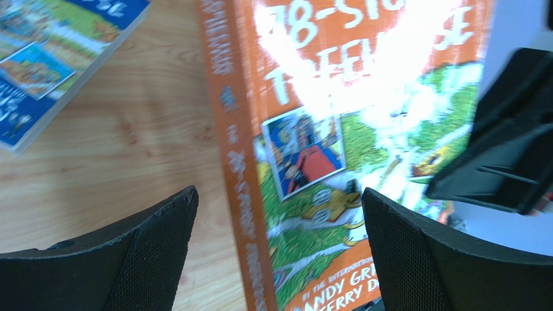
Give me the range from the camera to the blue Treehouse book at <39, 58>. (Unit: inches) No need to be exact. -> 9 inches
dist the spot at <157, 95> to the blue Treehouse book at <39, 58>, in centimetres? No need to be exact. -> 11 centimetres
